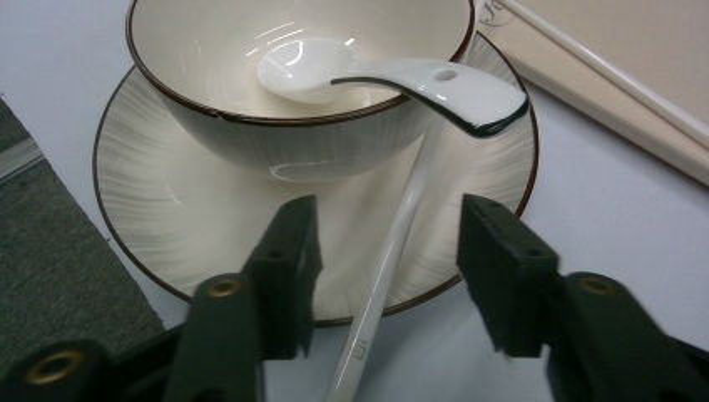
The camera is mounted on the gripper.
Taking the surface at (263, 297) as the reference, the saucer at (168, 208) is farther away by 80 millimeters.
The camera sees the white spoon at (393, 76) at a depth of 98 millimeters.
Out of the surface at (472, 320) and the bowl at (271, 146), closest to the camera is the bowl at (271, 146).
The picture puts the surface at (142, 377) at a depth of 61 millimeters.
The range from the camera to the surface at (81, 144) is 185 millimeters.
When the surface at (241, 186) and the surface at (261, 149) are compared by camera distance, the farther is the surface at (241, 186).
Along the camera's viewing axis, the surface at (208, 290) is 68 millimeters out.
